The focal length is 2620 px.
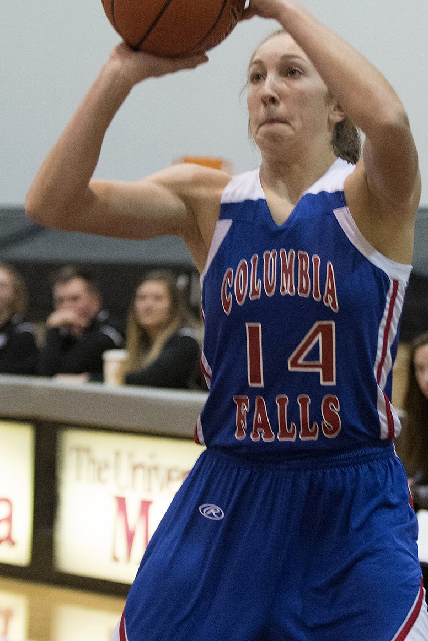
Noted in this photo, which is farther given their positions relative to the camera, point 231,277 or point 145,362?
point 145,362

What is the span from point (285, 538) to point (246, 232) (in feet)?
2.08

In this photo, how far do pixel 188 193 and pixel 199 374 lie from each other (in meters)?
8.82

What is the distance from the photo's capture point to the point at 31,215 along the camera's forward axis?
5.27 m

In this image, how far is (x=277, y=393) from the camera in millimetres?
5111

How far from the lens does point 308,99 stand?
5.38 meters

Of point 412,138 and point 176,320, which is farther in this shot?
point 176,320

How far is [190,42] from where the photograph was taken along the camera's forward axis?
17.1 feet

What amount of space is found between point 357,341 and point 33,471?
8.91 meters

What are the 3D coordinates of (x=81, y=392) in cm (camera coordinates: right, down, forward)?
(-68, 37, 1354)

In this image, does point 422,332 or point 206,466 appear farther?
point 422,332

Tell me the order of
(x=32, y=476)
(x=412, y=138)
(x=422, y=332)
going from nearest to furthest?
1. (x=412, y=138)
2. (x=32, y=476)
3. (x=422, y=332)

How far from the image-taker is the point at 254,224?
208 inches

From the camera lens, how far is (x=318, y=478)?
513 centimetres

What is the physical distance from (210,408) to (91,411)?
8.20 m

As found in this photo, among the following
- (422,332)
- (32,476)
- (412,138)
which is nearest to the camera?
(412,138)

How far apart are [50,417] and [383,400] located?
8.73m

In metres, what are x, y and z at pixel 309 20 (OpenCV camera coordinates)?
(0.17, -0.55, 4.82)

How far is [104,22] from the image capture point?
25022mm

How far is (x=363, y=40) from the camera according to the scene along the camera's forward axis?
2157 centimetres

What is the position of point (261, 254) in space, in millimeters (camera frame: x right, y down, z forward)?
(93, -130, 5186)

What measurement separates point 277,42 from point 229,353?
26.8 inches

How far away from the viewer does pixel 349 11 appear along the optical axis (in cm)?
2165
